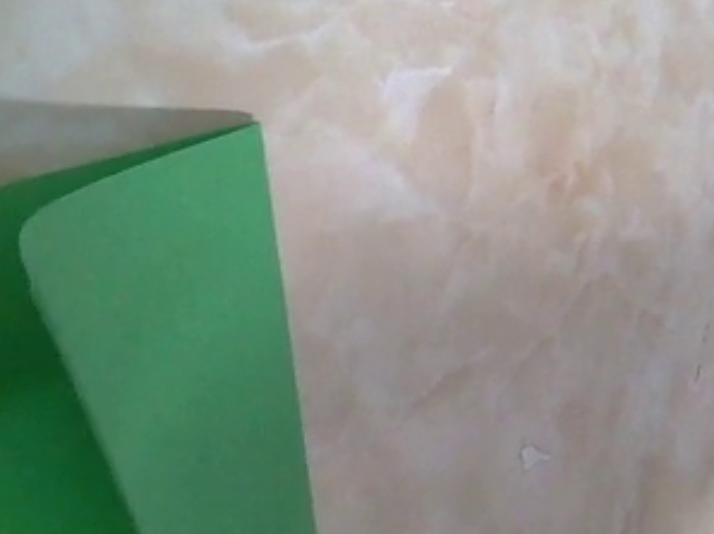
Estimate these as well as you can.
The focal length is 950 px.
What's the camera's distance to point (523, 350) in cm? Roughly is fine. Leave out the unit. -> 23
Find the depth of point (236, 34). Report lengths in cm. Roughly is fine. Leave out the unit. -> 15
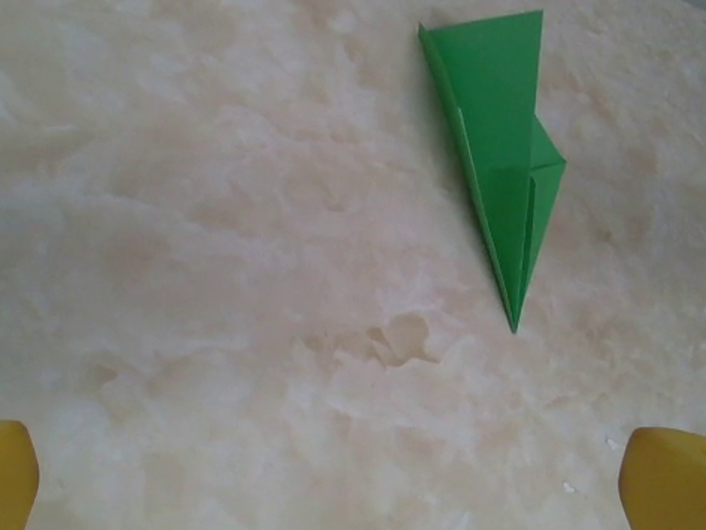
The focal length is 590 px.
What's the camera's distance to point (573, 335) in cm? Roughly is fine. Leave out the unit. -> 38
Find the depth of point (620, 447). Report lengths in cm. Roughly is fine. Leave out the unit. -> 37
